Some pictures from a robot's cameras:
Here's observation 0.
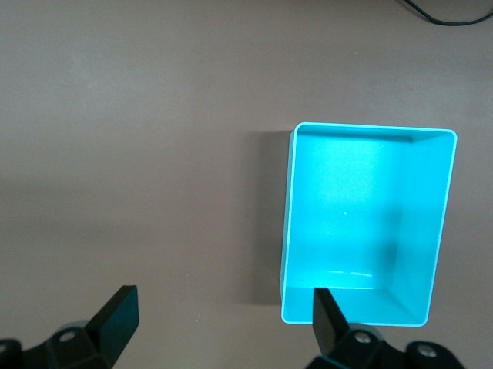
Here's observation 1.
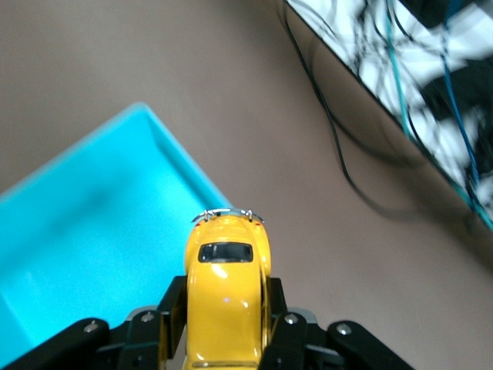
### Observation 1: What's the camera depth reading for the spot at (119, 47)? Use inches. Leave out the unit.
19.9

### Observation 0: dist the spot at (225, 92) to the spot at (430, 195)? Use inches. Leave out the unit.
14.9

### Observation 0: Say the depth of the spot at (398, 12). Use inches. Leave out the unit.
19.6

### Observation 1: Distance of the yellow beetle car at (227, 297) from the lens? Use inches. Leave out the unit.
4.9

